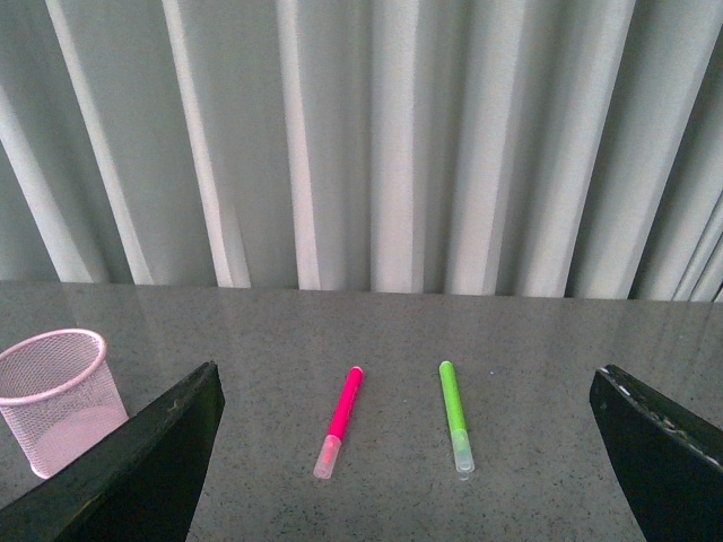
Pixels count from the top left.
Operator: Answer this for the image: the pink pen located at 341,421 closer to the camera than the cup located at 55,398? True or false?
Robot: false
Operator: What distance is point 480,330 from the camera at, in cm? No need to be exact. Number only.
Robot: 58
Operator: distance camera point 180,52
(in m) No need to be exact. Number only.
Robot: 0.49
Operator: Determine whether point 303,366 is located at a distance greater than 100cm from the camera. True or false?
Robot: false
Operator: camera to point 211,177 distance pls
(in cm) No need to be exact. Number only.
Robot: 58
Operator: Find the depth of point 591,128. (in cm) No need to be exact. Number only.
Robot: 52
